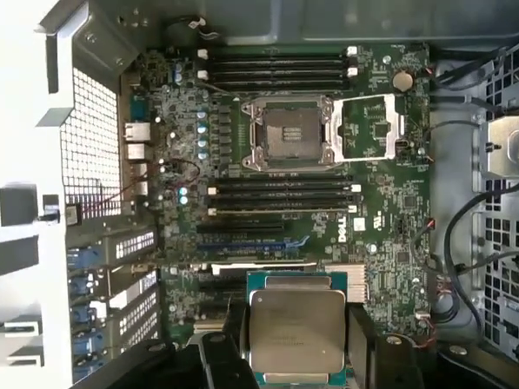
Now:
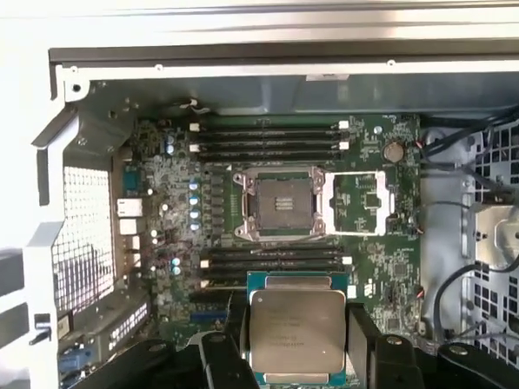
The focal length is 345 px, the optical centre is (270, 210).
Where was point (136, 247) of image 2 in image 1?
[144, 174]
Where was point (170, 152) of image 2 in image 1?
[178, 81]
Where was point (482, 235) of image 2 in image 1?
[495, 146]
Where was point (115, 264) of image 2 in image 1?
[122, 188]
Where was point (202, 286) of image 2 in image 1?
[210, 213]
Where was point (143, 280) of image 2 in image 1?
[149, 211]
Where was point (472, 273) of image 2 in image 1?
[483, 207]
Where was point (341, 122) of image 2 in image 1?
[349, 48]
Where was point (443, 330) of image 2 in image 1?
[454, 265]
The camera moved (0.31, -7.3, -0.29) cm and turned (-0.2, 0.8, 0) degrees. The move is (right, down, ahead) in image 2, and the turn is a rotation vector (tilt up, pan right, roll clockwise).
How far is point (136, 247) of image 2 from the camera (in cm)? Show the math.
In image 1: (144, 174)
Lens distortion: small
With the camera's turn undone = (144, 174) rotated by (0.2, -0.8, 0) degrees = (138, 173)
Shift in y = 173 − 247 = -74 px
Pixels from centre = 173 − 210 = -37 px
Depth = (focal length × move down − pixels from centre × move ahead) / shift = (345 × (-7.3) − (-37) × (-0.29)) / (-74) = (-2518.5 − 10.73) / (-74) = -2529.23 / (-74) = 34.2 cm
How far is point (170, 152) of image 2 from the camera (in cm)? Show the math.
In image 1: (178, 81)
Lens distortion: small
With the camera's turn undone = (178, 81) rotated by (0.2, -0.8, 0) degrees = (173, 79)
Shift in y = 79 − 152 = -73 px
Pixels from centre = 79 − 210 = -131 px
Depth = (focal length × move down − pixels from centre × move ahead) / shift = (345 × (-7.3) − (-131) × (-0.29)) / (-73) = (-2518.5 − 37.99) / (-73) = -2556.49 / (-73) = 35.0 cm
